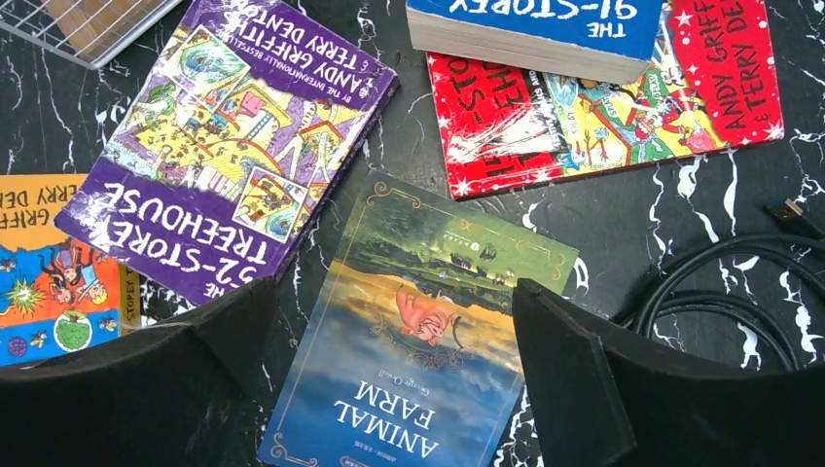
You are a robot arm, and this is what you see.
<question>Where is the purple book at (224, 145) left-right relative to the gripper fingers, and how far? No need to be exact.</question>
<answer>left: 0.11 m</answer>
<question>Estimate the left/right move needed to align the gripper with the blue book at (536, 25). No need to be exact.</question>
<answer>right: 0.07 m</answer>
<question>Measure how far the blue Animal Farm at (419, 331) is from the gripper's fingertips. No need to be exact.</question>
<answer>0.14 m</answer>
<question>what's the forward distance to the purple book at (224, 145) from the fingertips along the gripper's pointing direction
No need to be exact.</question>
<answer>0.14 m</answer>
<question>If the end effector travels 0.2 m straight along where it's pointed, does it stop short of the blue book at (536, 25)? Return a boolean.</question>
<answer>false</answer>
